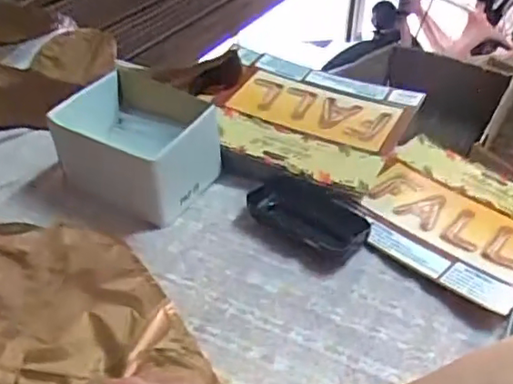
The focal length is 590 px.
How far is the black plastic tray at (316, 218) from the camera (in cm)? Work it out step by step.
Endpoints: (254, 188), (362, 245)
Physical size ≈ 10.8 cm
Size in pixels = √((362 - 254)² + (245 - 188)²) = 122 px
Distance = focal length × physical size / size in pixels = 590 × 10.8 / 122 = 52.2 cm
